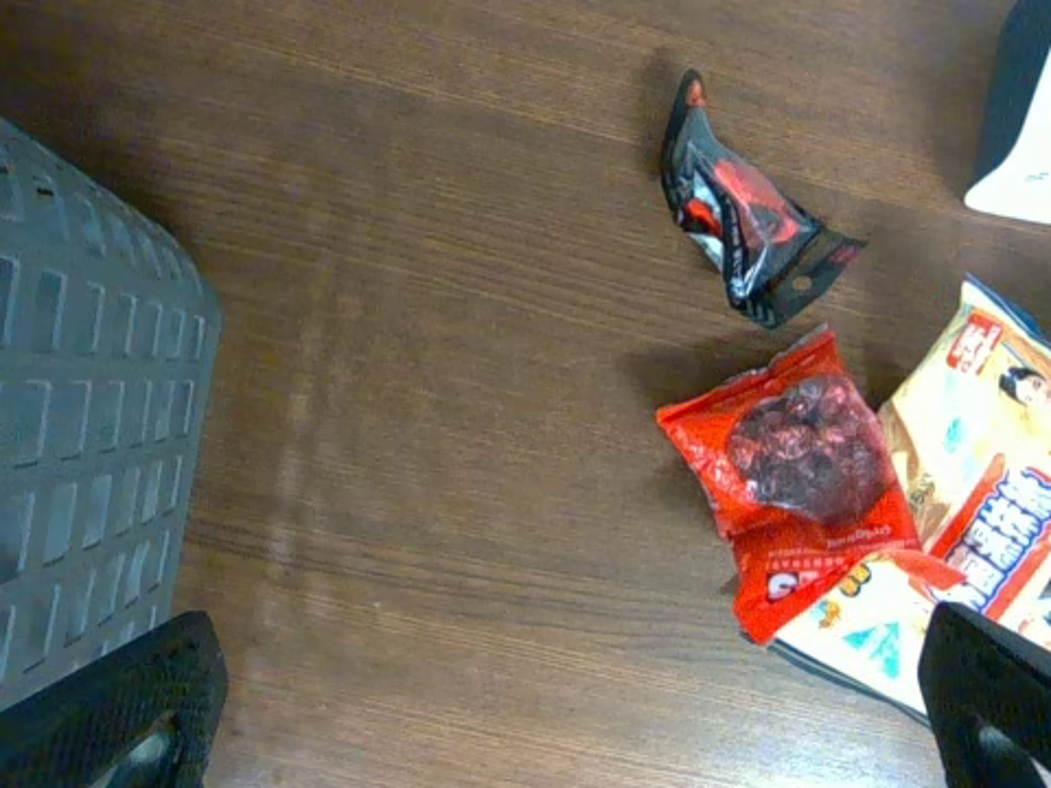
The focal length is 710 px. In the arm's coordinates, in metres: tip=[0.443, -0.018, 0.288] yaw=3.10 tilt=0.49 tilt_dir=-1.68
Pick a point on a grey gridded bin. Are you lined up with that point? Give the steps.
Grey gridded bin: at (7, 395)
Spot straight below the gripper: (555, 472)
Gap right in the picture ≈ -0.165 m
Gap up in the picture ≈ 0.035 m
Picture right, in the arm's axes = (cos(yaw), sin(yaw)) = (cos(3.10), sin(3.10)) = (-0.999, 0.042)
Picture up, in the arm's axes = (-sin(yaw), cos(yaw)) = (-0.042, -0.999)
Move = gap right × picture right + gap up × picture up = -0.165 × (-0.999, 0.042) + 0.035 × (-0.042, -0.999) = (0.163, -0.042) m
Goal = tip + move = (0.443, -0.018) + (0.163, -0.042) = (0.606, -0.060) m
Length of the move = √(0.163² + (-0.042)²) = 0.168 m
Lined up (within 0.02 m)? 0.168 ≥ 0.02, so no
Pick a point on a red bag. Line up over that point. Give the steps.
Red bag: at (795, 471)
Spot straight below the gripper: (555, 472)
Gap right in the picture ≈ 0.116 m
Gap up in the picture ≈ 0.006 m
Picture right, in the arm's axes = (cos(yaw), sin(yaw)) = (cos(3.10), sin(3.10)) = (-0.999, 0.042)
Picture up, in the arm's axes = (-sin(yaw), cos(yaw)) = (-0.042, -0.999)
Move = gap right × picture right + gap up × picture up = 0.116 × (-0.999, 0.042) + 0.006 × (-0.042, -0.999) = (-0.116, -0.001) m
Goal = tip + move = (0.443, -0.018) + (-0.116, -0.001) = (0.327, -0.019) m
Length of the move = √((-0.116)² + (-0.001)²) = 0.116 m
Lined up to begin with (within 0.02 m)? 0.116 ≥ 0.02, so no
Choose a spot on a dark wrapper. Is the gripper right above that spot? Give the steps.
Dark wrapper: at (752, 209)
Spot straight below the gripper: (555, 472)
Gap right in the picture ≈ 0.100 m
Gap up in the picture ≈ 0.140 m
Picture right, in the arm's axes = (cos(yaw), sin(yaw)) = (cos(3.10), sin(3.10)) = (-0.999, 0.042)
Picture up, in the arm's axes = (-sin(yaw), cos(yaw)) = (-0.042, -0.999)
Move = gap right × picture right + gap up × picture up = 0.100 × (-0.999, 0.042) + 0.140 × (-0.042, -0.999) = (-0.106, -0.136) m
Goal = tip + move = (0.443, -0.018) + (-0.106, -0.136) = (0.337, -0.154) m
Length of the move = √((-0.106)² + (-0.136)²) = 0.172 m
Lined up (within 0.02 m)? 0.172 ≥ 0.02, so no
